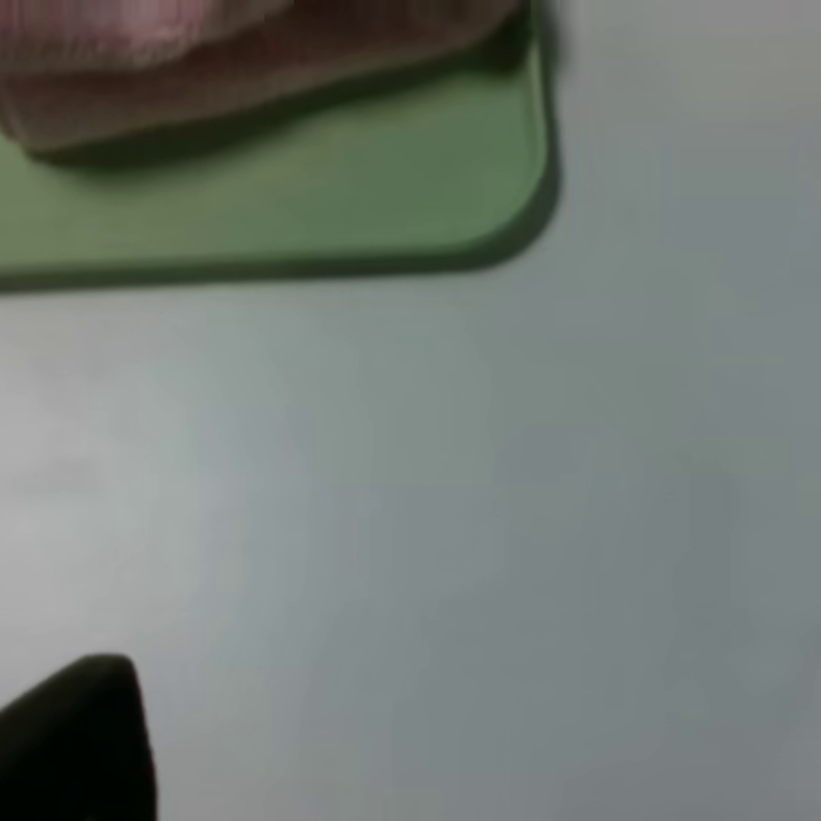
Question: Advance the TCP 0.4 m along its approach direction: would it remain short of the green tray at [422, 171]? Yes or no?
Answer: No

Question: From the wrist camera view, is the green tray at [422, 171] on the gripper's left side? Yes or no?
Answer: Yes

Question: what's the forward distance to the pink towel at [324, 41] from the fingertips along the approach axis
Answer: 0.217 m

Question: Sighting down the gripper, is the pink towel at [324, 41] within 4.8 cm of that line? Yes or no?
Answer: No

